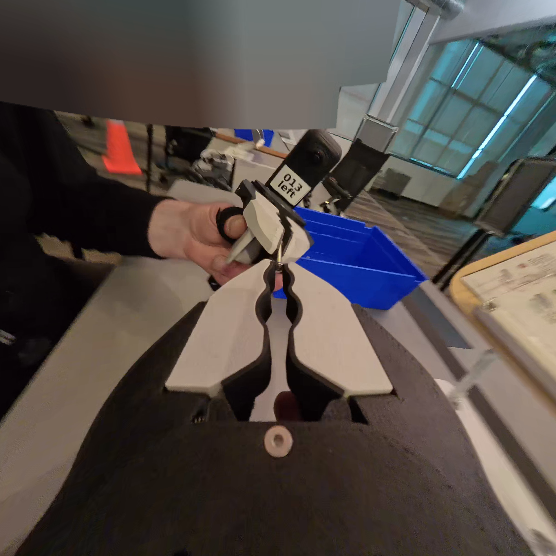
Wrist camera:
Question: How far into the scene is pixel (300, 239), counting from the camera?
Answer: approx. 17.8 cm

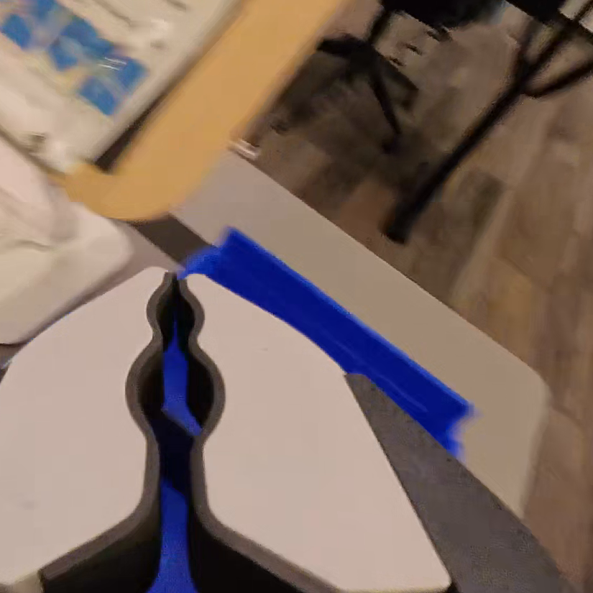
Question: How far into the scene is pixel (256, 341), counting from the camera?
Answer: approx. 10.4 cm

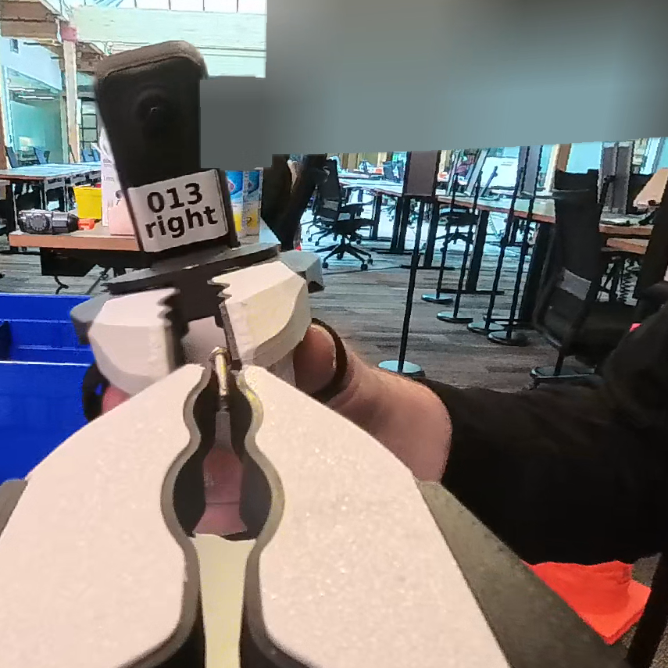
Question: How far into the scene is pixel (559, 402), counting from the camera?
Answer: approx. 40.3 cm

